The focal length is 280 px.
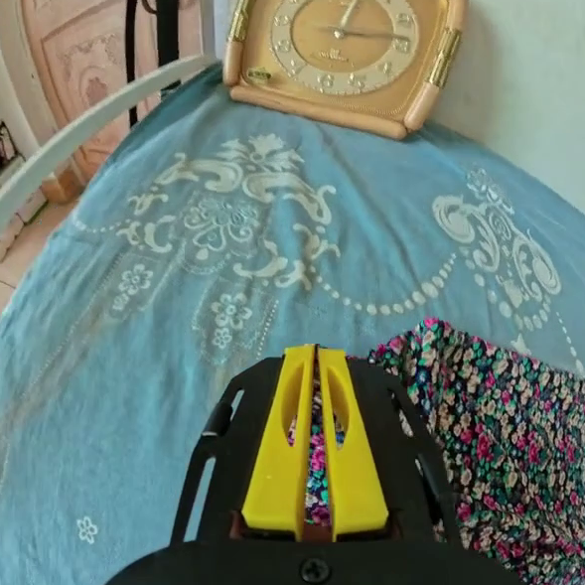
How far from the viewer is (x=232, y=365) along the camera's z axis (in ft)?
0.883

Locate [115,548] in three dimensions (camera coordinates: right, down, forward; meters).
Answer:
(-0.181, 0.227, 0.160)

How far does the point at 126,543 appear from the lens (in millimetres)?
165

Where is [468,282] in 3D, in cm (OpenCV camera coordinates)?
(24.7, -2.5, 35.3)

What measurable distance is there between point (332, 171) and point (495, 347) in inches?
14.04

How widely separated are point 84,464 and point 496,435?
45.6 centimetres

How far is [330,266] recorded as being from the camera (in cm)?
34.2

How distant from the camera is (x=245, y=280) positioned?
0.324 metres

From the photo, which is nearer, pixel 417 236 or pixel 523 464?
pixel 523 464

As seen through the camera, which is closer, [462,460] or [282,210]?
[462,460]

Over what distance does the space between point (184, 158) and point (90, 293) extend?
0.273m

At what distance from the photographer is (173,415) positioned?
23.9cm

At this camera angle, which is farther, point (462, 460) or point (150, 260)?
point (150, 260)

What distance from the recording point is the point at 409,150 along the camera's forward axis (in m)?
0.517

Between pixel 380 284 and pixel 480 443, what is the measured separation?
221mm

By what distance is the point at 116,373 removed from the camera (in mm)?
257

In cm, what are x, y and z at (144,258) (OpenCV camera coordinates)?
(-18.7, -5.0, 33.5)

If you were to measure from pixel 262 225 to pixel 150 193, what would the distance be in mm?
193

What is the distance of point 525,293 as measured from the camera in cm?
35.9

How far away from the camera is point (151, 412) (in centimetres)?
23.8

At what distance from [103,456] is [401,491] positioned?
0.288m
